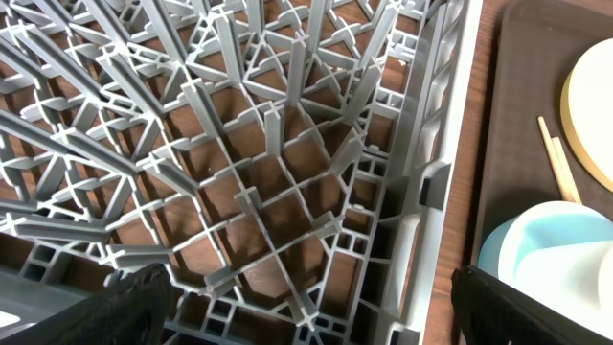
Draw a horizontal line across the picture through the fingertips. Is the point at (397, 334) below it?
yes
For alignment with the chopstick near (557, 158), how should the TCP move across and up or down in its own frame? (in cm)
right 24.2 cm; down 4.7 cm
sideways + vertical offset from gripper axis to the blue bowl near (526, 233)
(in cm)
right 17.8 cm; down 8.3 cm
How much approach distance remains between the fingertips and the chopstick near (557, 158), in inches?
8.0 in
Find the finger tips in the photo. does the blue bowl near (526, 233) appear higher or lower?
higher
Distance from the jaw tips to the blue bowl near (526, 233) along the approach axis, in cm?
13.4 cm
